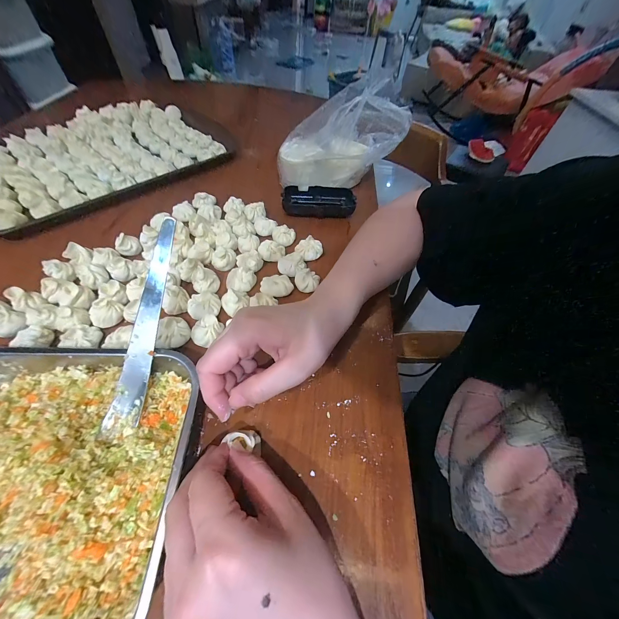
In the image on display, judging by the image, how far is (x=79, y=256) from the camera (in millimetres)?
310

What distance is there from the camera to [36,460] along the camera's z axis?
0.586ft

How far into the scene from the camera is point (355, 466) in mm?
216

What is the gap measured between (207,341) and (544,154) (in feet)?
5.829

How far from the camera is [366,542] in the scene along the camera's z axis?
19.0cm

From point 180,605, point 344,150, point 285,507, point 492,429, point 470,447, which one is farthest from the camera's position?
point 344,150

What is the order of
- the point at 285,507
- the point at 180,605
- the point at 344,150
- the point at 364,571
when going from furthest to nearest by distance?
the point at 344,150 > the point at 364,571 > the point at 285,507 > the point at 180,605

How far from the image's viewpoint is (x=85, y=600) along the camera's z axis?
15.4 cm

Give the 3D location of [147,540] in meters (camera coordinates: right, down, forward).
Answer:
(-0.106, 0.151, 0.170)

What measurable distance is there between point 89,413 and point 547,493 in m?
0.376

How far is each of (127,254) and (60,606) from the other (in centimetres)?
31.4

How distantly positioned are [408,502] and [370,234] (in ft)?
0.825

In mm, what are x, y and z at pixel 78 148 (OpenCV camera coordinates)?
(-396, -277, 447)

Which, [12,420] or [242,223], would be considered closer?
[12,420]

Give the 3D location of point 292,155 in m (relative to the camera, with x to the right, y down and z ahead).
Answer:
(-0.025, -0.229, 0.387)

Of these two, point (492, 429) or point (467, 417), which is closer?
point (492, 429)

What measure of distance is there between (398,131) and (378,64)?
0.091 meters

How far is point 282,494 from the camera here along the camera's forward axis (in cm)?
16.6

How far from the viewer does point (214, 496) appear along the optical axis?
0.470ft

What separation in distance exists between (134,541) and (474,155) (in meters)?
2.096

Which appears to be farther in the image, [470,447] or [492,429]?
[470,447]

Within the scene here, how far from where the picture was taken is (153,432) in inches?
8.38

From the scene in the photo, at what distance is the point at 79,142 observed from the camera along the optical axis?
456 millimetres
